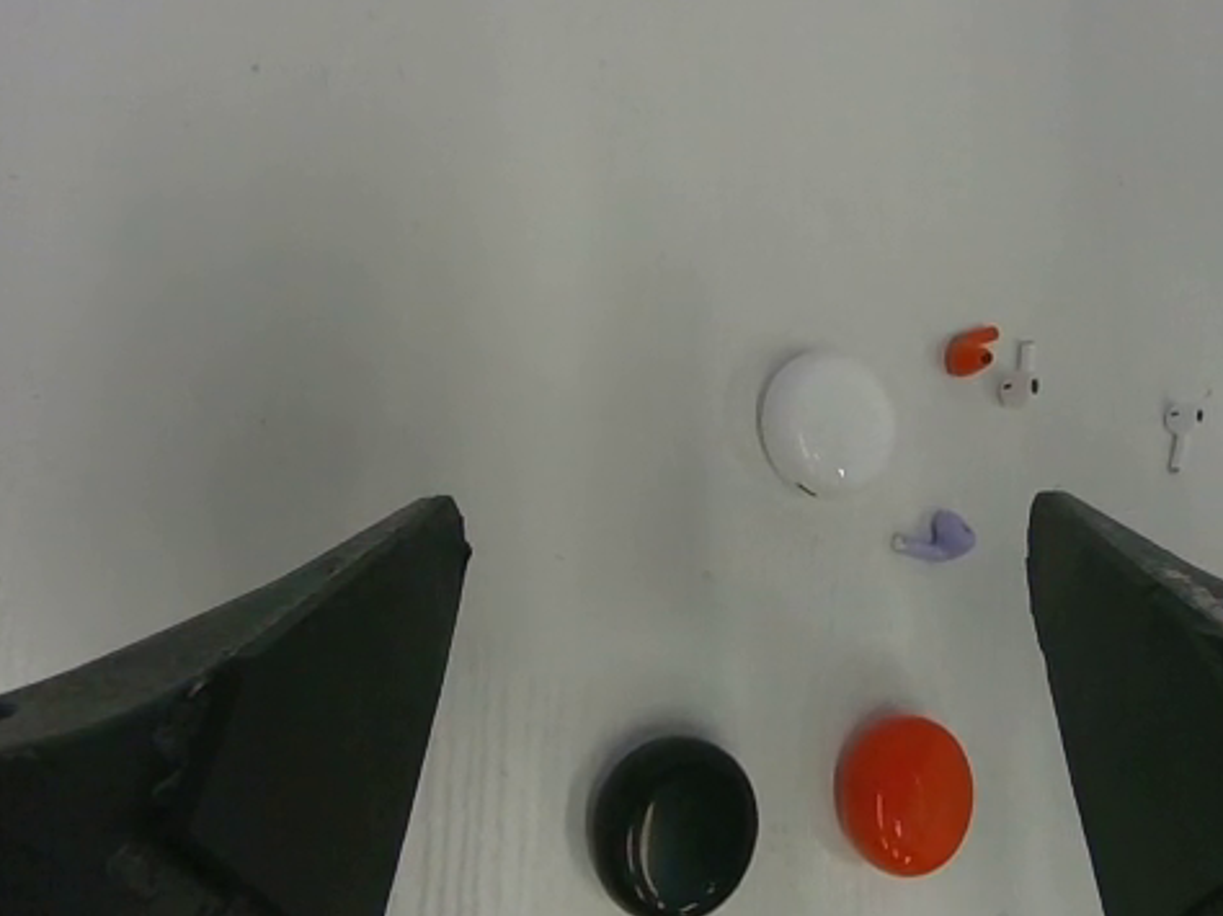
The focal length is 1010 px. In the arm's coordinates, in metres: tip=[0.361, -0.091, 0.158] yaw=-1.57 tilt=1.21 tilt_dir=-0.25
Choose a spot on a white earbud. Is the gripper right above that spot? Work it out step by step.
White earbud: at (1185, 421)
Where the gripper would land: (448, 572)
Offset right in the image: about 0.331 m
Offset up in the image: about 0.076 m
Image right, in the arm's axes = (cos(yaw), sin(yaw)) = (cos(-1.57), sin(-1.57)) = (0.001, -1.000)
Image up, in the arm's axes = (-sin(yaw), cos(yaw)) = (1.000, 0.001)
Move = offset right * image right + offset up * image up = 0.331 * (0.001, -1.000) + 0.076 * (1.000, 0.001) = (0.076, -0.331) m
Target = tip + move = (0.361, -0.091) + (0.076, -0.331) = (0.437, -0.422) m
Length of the move = sqrt(0.076^2 + (-0.331)^2) = 0.340 m
Lined up (within 0.02 m)? 0.340 >= 0.02, so no
